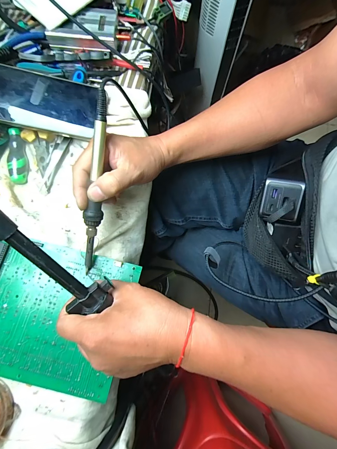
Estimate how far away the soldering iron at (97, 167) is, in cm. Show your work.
Opposite edges: (98, 89), (90, 269)
Physical span parallel to the image plane ≈ 20.4 cm
Span in pixels = √((98 - 90)² + (269 - 89)²) = 180 px
Focal length ≈ 230 px
Distance from the camera = focal length × physical span / span in pixels = 230 × 20.4 / 180 = 26.1 cm
